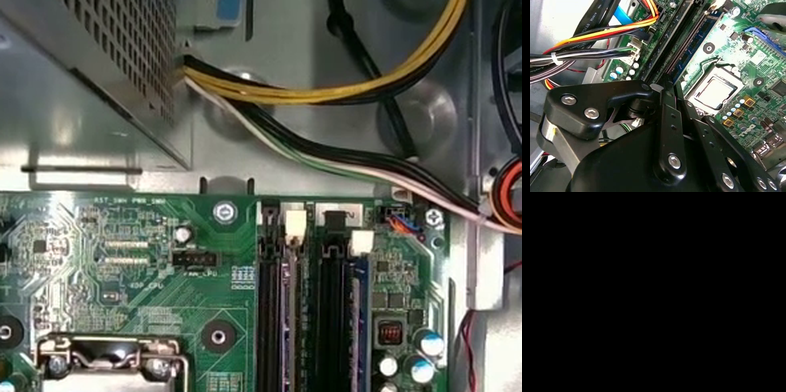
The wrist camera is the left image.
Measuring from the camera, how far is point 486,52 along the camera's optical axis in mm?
194

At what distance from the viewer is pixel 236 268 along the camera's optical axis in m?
0.183

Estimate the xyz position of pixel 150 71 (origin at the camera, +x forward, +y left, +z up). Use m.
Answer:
(0.122, 0.025, 0.028)

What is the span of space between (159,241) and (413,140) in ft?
0.324

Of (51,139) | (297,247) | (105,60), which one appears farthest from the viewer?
(297,247)

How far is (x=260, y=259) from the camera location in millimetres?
180

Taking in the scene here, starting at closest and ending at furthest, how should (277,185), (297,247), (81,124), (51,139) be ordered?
(81,124), (51,139), (297,247), (277,185)

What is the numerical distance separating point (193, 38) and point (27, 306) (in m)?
0.113

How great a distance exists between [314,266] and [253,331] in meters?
0.031

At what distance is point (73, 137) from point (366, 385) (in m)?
0.106

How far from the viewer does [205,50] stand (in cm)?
20.0

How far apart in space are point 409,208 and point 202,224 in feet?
0.235

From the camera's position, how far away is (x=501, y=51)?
0.131 m

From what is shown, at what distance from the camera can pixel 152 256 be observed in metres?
0.183

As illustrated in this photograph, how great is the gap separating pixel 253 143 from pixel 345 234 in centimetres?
4.9

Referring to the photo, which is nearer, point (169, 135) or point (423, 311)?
point (169, 135)

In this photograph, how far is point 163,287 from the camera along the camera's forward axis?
18.2 centimetres

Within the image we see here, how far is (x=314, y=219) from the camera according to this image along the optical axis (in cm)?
18.0

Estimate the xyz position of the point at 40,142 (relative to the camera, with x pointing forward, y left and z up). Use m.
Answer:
(0.136, 0.057, 0.014)

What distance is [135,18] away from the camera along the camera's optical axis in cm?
10.8

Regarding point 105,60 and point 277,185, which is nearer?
point 105,60

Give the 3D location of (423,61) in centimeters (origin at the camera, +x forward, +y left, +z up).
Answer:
(15.2, -4.6, 3.8)

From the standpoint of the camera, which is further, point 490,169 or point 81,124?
point 490,169
